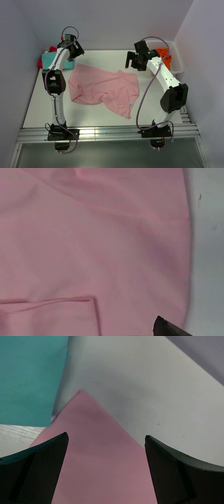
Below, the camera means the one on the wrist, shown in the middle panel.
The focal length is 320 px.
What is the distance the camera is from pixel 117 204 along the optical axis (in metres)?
0.317

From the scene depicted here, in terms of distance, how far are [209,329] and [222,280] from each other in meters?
0.052

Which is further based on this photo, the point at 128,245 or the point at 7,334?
the point at 7,334

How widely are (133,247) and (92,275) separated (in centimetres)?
5.2

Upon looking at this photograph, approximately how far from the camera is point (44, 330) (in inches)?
14.08

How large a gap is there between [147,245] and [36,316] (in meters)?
0.146

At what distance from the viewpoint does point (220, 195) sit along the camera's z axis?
0.306 m

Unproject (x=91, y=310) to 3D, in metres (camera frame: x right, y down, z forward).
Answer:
(-0.022, 0.063, 0.344)

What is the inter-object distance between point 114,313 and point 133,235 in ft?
0.281

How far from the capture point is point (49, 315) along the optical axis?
0.353 m

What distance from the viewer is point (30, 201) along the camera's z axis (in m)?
0.327

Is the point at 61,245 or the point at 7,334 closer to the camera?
the point at 61,245

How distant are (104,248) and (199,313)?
0.377 ft

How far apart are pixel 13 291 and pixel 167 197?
0.625ft

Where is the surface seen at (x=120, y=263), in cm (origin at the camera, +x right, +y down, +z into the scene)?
(0.8, 1.3, 33.0)

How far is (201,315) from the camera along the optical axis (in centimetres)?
33.2

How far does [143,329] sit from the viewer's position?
342 mm

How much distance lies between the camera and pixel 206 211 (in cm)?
31.0

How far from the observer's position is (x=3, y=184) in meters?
0.327

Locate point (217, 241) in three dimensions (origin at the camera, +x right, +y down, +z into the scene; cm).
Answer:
(9.6, -0.9, 31.5)

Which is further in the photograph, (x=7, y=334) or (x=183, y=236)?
(x=7, y=334)
